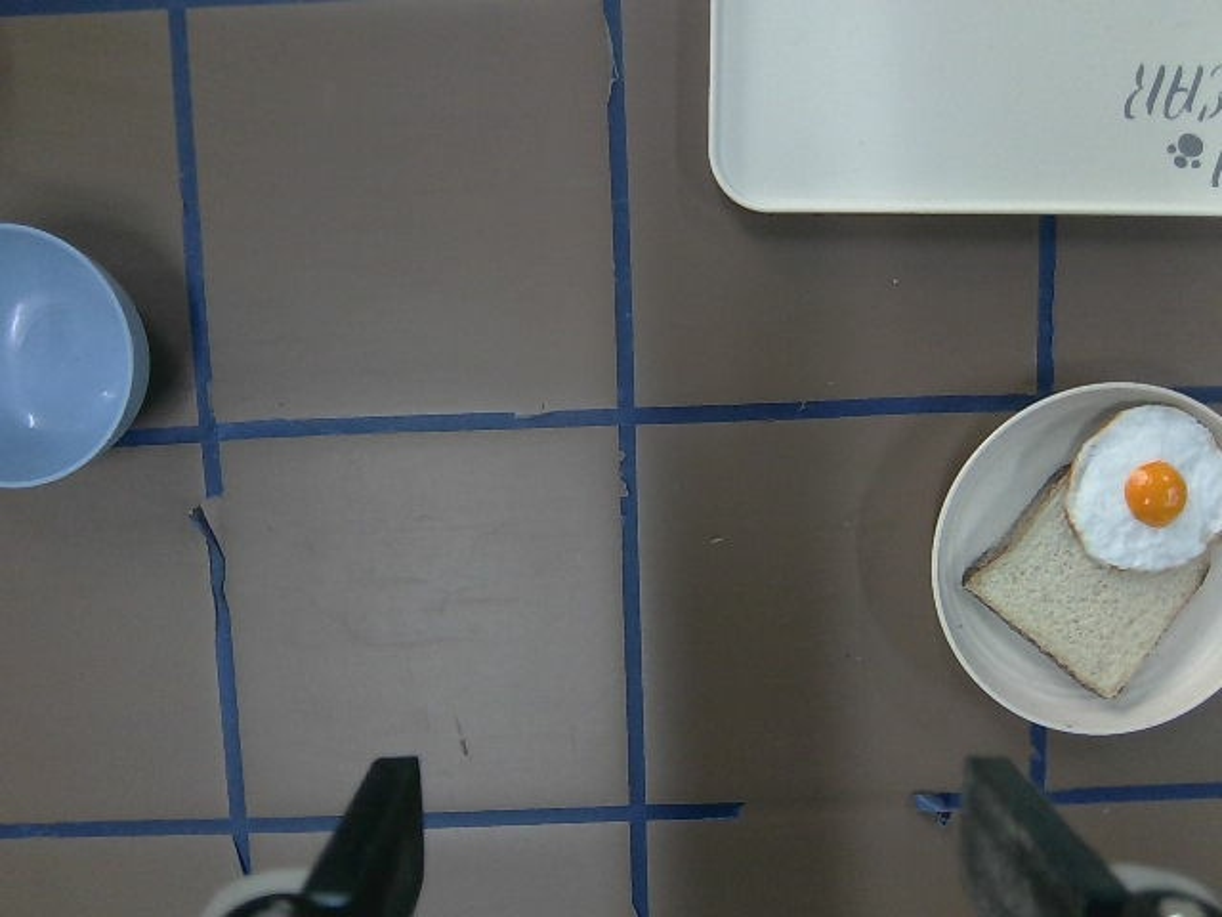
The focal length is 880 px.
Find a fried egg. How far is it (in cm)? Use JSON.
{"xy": [1142, 501], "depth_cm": 48.2}
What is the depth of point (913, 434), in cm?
51.0
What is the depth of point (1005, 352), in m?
0.505
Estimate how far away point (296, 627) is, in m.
0.522
